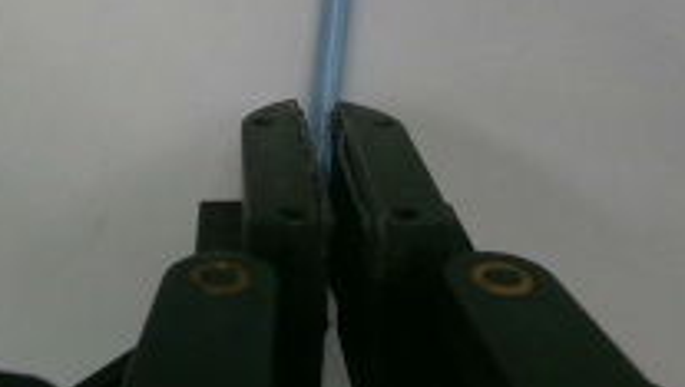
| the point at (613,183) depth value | 11.4cm |
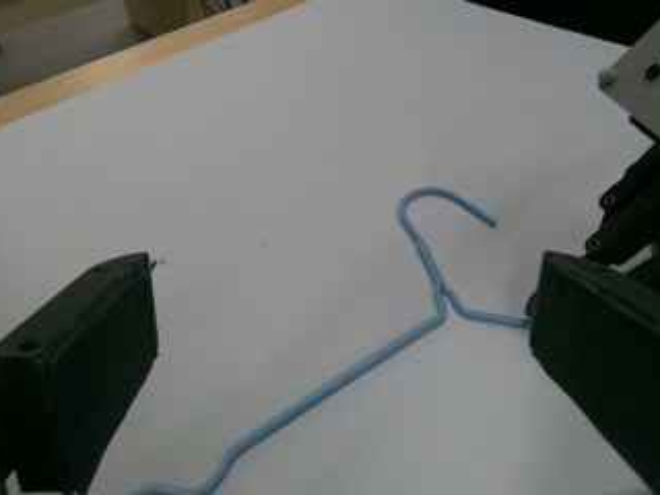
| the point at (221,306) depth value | 24.6cm |
